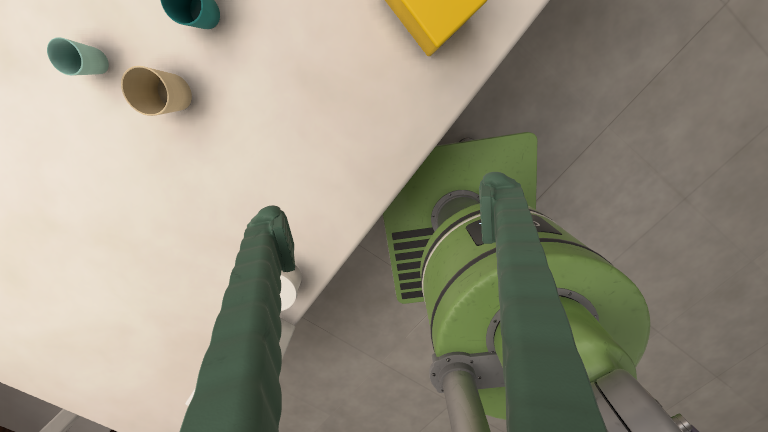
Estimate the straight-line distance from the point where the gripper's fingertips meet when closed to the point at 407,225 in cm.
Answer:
84.3

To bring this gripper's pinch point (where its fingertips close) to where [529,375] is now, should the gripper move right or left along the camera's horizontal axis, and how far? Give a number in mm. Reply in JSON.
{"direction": "right", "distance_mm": 34}

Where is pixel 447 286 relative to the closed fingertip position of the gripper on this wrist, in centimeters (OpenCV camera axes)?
(10.7, 12.0, 28.2)

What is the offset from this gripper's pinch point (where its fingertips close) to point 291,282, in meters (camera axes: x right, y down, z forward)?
(-0.227, 0.165, 0.523)

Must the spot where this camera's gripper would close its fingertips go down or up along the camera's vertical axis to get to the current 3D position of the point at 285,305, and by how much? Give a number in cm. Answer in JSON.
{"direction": "down", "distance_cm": 22.9}

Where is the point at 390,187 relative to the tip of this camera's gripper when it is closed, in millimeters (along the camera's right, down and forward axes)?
(16, -68, 518)

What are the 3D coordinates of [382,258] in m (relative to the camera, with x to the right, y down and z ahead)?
(-0.008, 0.235, 1.701)

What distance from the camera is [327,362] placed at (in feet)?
6.466

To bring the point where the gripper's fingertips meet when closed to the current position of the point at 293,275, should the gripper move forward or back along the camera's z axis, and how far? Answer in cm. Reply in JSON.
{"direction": "forward", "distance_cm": 55.6}

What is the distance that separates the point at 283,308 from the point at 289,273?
0.301 feet

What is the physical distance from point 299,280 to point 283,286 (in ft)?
0.194

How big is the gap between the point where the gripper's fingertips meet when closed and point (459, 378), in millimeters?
369

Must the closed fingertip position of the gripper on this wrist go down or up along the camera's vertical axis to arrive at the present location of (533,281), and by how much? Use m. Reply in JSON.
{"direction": "down", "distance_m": 0.024}

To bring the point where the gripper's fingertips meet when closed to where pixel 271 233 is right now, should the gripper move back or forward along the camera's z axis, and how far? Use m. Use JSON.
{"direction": "back", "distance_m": 0.041}

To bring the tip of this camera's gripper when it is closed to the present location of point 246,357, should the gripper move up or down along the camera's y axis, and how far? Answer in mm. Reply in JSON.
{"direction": "down", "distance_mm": 44}

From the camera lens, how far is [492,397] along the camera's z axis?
0.538m

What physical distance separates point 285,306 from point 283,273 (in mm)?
90

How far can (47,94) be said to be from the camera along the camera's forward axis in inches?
26.89

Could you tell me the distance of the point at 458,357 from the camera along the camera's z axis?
1.633ft

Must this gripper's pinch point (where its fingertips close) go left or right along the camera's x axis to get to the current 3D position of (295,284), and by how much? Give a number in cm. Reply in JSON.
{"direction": "left", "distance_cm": 22.4}
